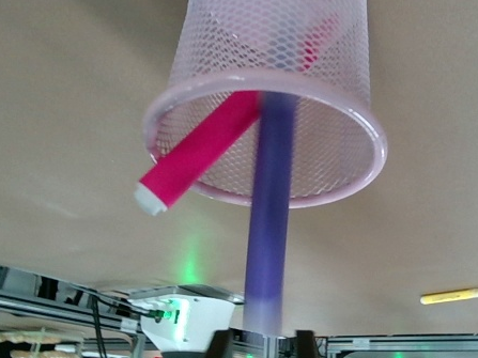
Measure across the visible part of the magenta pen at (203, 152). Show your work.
Physical size ≈ 1.3 cm
Endpoints: (186, 136), (213, 162)
Size in the image = √((213 - 186)² + (162 - 136)²) = 37 px
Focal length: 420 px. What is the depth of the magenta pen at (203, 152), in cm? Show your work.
Depth = focal length · physical size / size in the image = 420 · 1.3 / 37 = 14.8 cm
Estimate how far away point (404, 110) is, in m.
0.28
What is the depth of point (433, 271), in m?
0.62
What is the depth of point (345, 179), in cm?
17.7
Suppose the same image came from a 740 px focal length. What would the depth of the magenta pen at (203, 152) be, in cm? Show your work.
Depth = focal length · physical size / size in the image = 740 · 1.3 / 37 = 26.0 cm
